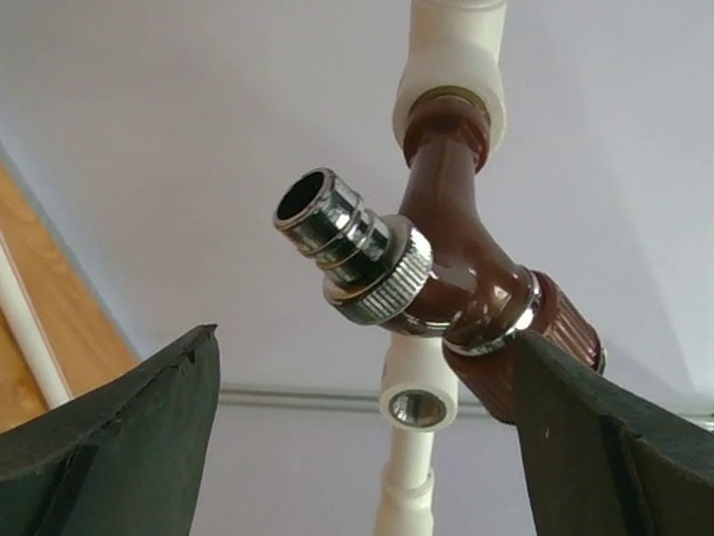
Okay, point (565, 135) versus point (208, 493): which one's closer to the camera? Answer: point (565, 135)
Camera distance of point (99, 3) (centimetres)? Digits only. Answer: 48.6
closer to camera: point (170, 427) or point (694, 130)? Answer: point (170, 427)
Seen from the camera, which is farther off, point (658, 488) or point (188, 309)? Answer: point (188, 309)
